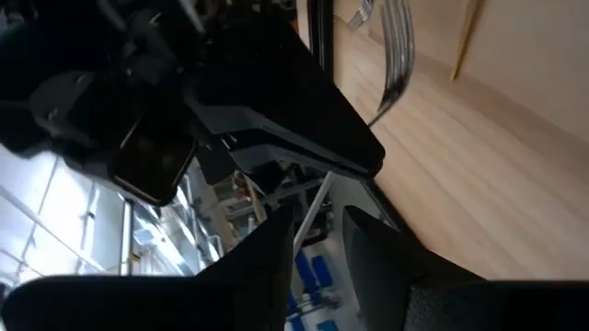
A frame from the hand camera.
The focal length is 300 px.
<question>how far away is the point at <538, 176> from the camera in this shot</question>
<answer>0.25 m</answer>
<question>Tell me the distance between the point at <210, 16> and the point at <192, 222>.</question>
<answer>5.73 m</answer>
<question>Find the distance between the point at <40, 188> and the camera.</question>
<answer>3.39 m</answer>
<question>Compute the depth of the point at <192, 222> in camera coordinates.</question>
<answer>5.44 m</answer>
